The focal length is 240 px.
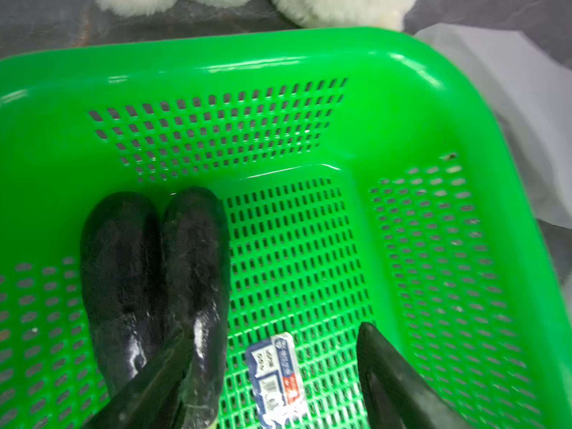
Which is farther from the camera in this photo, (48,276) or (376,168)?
(376,168)

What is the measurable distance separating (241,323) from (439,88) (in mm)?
185

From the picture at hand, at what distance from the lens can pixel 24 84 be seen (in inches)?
3.30

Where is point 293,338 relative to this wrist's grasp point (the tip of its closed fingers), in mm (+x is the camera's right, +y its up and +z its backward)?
(9, -39, -86)

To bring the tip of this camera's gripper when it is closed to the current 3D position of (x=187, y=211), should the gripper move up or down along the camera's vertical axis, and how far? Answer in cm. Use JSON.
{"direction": "up", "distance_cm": 4.8}

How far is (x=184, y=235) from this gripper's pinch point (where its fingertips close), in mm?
76

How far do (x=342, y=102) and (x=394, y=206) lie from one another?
8.2cm

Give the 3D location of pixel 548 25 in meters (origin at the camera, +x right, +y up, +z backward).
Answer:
(0.328, 0.223, -0.307)

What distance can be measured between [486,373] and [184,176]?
222 millimetres

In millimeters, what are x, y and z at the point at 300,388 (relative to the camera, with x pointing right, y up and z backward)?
(10, -117, -179)

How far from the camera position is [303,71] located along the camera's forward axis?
0.388 feet

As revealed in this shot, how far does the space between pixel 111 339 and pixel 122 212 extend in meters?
0.065

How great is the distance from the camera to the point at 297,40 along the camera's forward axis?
113 mm

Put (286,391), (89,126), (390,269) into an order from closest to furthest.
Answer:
1. (89,126)
2. (286,391)
3. (390,269)

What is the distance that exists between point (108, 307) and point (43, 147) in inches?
3.18

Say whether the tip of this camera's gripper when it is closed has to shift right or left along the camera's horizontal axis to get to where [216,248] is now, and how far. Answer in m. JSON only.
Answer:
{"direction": "left", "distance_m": 0.038}

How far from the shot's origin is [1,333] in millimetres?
96

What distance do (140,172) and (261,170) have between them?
8.5 cm

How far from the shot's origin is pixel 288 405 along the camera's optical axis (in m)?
0.176

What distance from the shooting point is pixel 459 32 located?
0.183 m

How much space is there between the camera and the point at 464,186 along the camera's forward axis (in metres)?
0.139

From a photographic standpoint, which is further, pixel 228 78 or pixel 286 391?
pixel 286 391

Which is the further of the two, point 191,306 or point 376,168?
point 376,168

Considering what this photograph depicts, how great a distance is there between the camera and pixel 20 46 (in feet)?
0.546

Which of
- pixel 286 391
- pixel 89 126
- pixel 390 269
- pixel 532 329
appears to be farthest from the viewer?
pixel 390 269

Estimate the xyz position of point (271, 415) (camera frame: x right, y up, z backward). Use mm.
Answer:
(-11, -131, -173)

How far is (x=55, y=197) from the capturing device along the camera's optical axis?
119 mm
